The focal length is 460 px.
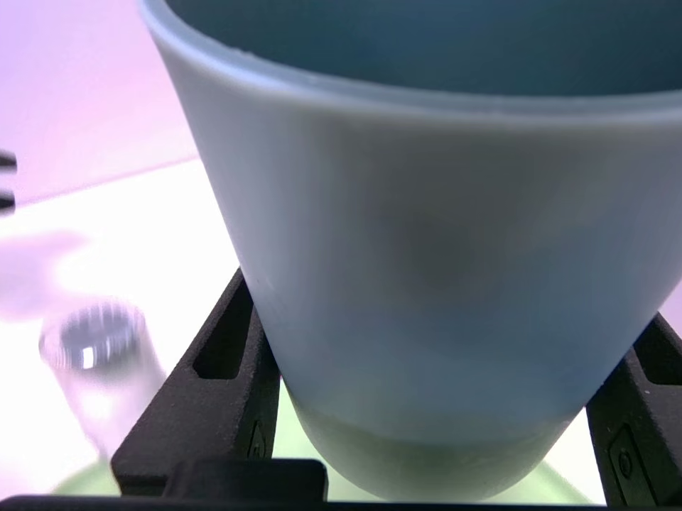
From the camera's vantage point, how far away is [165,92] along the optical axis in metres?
0.623

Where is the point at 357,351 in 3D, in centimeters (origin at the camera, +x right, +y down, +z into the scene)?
(0.2, 1.3, 6.2)

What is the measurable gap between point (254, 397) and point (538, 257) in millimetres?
56

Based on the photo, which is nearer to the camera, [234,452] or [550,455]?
[234,452]

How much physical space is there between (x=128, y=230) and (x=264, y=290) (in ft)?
1.812

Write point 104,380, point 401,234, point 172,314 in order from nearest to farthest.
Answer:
point 401,234, point 104,380, point 172,314

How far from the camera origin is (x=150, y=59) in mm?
596

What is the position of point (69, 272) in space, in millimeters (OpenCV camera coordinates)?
(-278, 17, 498)

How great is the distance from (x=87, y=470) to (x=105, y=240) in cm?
29.5

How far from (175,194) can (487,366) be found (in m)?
0.631

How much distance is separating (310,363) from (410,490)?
42 mm

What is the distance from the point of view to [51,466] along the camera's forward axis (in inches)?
12.61

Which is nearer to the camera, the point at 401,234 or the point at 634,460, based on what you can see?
the point at 401,234

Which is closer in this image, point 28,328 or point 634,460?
point 634,460

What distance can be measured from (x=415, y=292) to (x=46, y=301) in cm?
50.2

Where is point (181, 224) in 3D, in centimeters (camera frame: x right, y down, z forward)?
(-18.9, -3.7, 56.9)

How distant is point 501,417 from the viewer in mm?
69

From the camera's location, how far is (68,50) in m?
0.544

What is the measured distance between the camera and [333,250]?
50 millimetres

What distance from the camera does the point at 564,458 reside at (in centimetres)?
30.0

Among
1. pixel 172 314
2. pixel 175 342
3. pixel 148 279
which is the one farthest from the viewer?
pixel 148 279

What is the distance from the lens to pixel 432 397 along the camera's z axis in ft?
0.215

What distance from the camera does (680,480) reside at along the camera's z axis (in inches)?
2.33
